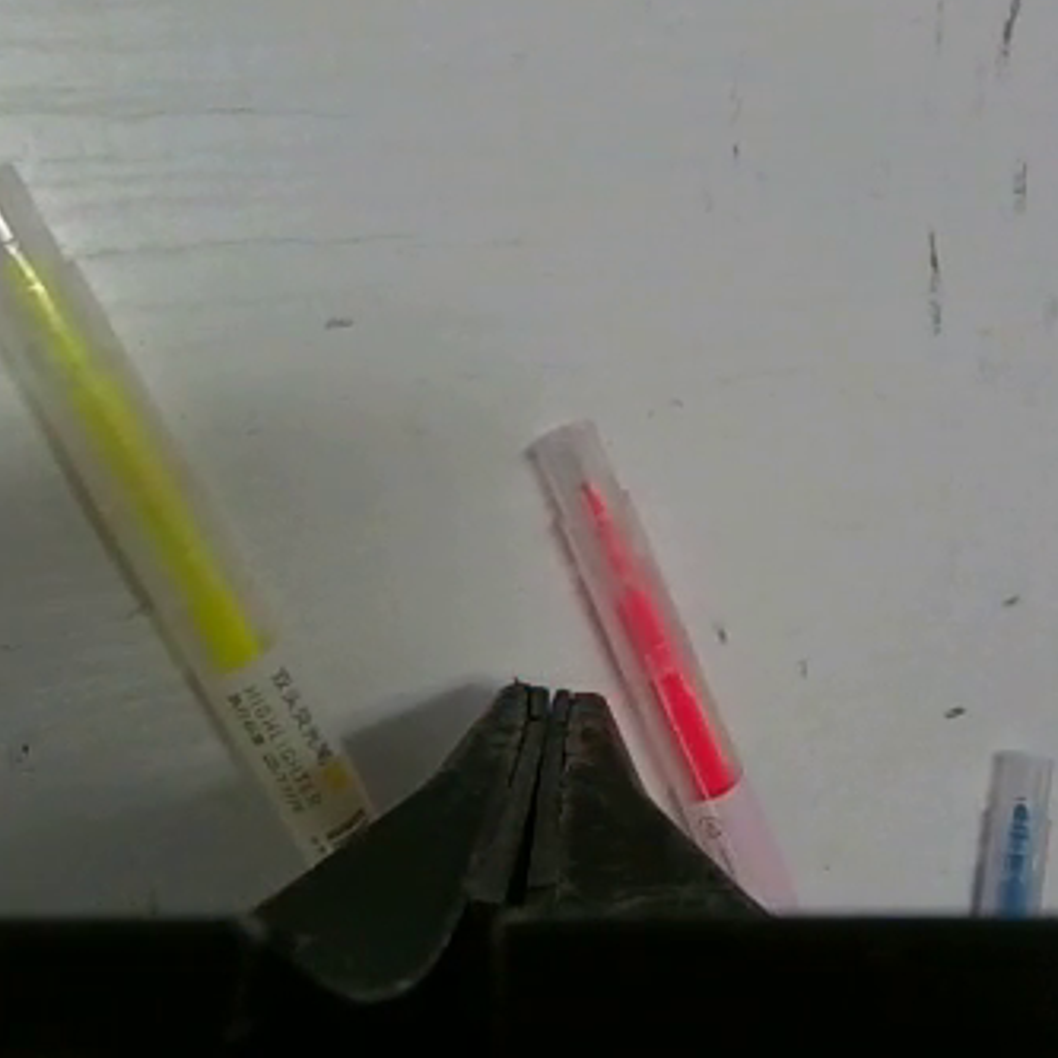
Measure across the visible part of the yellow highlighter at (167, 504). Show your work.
True size ≈ 1.0 cm
Endpoints: (110, 536), (199, 487)
Apparent size = √((199 - 110)² + (536 - 487)²) = 102 px
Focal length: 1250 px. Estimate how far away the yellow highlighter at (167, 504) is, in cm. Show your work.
Distance from the camera = focal length × true size / apparent size = 1250 × 1.0 / 102 = 12.3 cm
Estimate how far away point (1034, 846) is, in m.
0.213
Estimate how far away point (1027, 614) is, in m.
0.210
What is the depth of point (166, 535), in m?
0.130
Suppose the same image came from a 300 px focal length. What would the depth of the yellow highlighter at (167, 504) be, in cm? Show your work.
Distance from the camera = focal length × true size / apparent size = 300 × 1.0 / 102 = 2.9 cm
